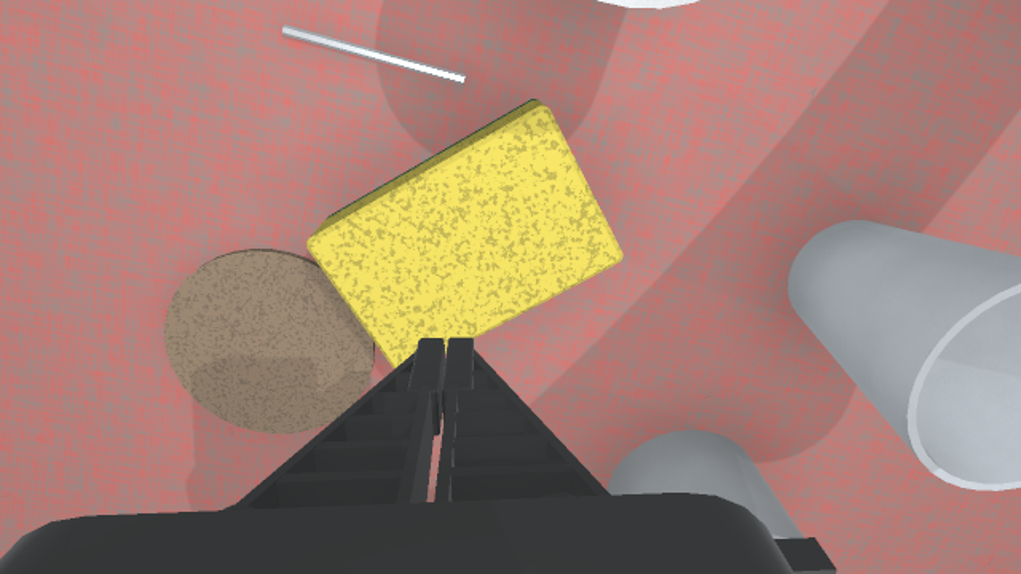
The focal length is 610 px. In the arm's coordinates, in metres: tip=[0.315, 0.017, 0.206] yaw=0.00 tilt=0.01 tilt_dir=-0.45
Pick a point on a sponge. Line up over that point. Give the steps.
Sponge: at (468, 236)
Where the gripper would land: (458, 228)
Gap right in the picture ≈ 0.003 m
Gap up in the picture ≈ -0.004 m
Picture right, in the arm's axes = (cos(yaw), sin(yaw)) = (cos(0.00), sin(0.00)) = (1.000, 0.000)
Picture up, in the arm's axes = (-sin(yaw), cos(yaw)) = (0.000, 1.000)
Move = gap right * picture right + gap up * picture up = 0.003 * (1.000, 0.000) + (-0.004) * (0.000, 1.000) = (0.003, -0.004) m
Target = tip + move = (0.315, 0.017) + (0.003, -0.004) = (0.318, 0.013) m
Length of the move = sqrt(0.003^2 + (-0.004)^2) = 0.005 m
Lined up before moving (within 0.02 m)? 0.005 < 0.02, so yes
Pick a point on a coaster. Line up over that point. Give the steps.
Coaster: at (267, 342)
Where the gripper would land: (458, 228)
Gap right in the picture ≈ -0.096 m
Gap up in the picture ≈ -0.065 m
Picture right, in the arm's axes = (cos(yaw), sin(yaw)) = (cos(0.00), sin(0.00)) = (1.000, 0.000)
Picture up, in the arm's axes = (-sin(yaw), cos(yaw)) = (0.000, 1.000)
Move = gap right * picture right + gap up * picture up = -0.096 * (1.000, 0.000) + (-0.065) * (0.000, 1.000) = (-0.096, -0.065) m
Target = tip + move = (0.315, 0.017) + (-0.096, -0.065) = (0.219, -0.048) m
Length of the move = sqrt((-0.096)^2 + (-0.065)^2) = 0.116 m
Lined up before moving (within 0.02 m)? 0.116 >= 0.02, so no
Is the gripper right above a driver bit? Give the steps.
Driver bit: at (372, 55)
Where the gripper would land: (458, 228)
Gap right in the picture ≈ -0.034 m
Gap up in the picture ≈ 0.064 m
Picture right, in the arm's axes = (cos(yaw), sin(yaw)) = (cos(0.00), sin(0.00)) = (1.000, 0.000)
Picture up, in the arm's axes = (-sin(yaw), cos(yaw)) = (0.000, 1.000)
Move = gap right * picture right + gap up * picture up = -0.034 * (1.000, 0.000) + 0.064 * (0.000, 1.000) = (-0.034, 0.064) m
Target = tip + move = (0.315, 0.017) + (-0.034, 0.064) = (0.281, 0.081) m
Length of the move = sqrt((-0.034)^2 + 0.064^2) = 0.072 m
Lined up (within 0.02 m)? 0.072 >= 0.02, so no
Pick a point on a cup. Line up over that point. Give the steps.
Cup: at (905, 324)
Where the gripper would land: (458, 228)
Gap right in the picture ≈ 0.154 m
Gap up in the picture ≈ -0.023 m
Picture right, in the arm's axes = (cos(yaw), sin(yaw)) = (cos(0.00), sin(0.00)) = (1.000, 0.000)
Picture up, in the arm's axes = (-sin(yaw), cos(yaw)) = (0.000, 1.000)
Move = gap right * picture right + gap up * picture up = 0.154 * (1.000, 0.000) + (-0.023) * (0.000, 1.000) = (0.154, -0.023) m
Target = tip + move = (0.315, 0.017) + (0.154, -0.023) = (0.469, -0.006) m
Length of the move = sqrt(0.154^2 + (-0.023)^2) = 0.156 m
Lined up before moving (within 0.02 m)? 0.156 >= 0.02, so no
